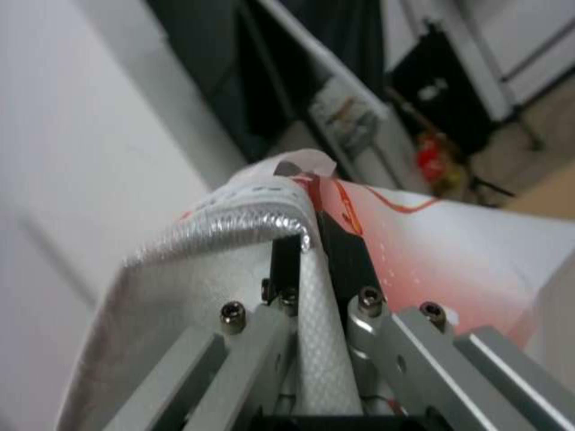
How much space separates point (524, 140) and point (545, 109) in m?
0.271

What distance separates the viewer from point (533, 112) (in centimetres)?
215.7

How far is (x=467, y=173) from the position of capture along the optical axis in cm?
215.1

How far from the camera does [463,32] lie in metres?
2.105

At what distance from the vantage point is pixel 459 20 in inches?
82.19

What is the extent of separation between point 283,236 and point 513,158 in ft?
8.368

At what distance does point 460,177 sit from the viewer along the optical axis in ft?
7.058

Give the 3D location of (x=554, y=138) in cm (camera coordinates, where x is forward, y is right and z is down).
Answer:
(187.7, 174.6, -39.7)

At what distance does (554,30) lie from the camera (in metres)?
1.984

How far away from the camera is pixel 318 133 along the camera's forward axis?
123.8 cm

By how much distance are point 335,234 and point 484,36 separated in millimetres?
2621

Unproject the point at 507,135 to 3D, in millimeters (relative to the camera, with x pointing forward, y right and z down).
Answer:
(2253, 1724, -492)

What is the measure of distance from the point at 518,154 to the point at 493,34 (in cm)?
67.7

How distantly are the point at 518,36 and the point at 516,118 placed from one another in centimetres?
44.4

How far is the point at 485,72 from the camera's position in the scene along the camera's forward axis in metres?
2.161

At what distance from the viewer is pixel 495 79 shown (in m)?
2.156

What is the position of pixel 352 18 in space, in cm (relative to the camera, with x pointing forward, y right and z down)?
(103.2, 23.2, -53.7)
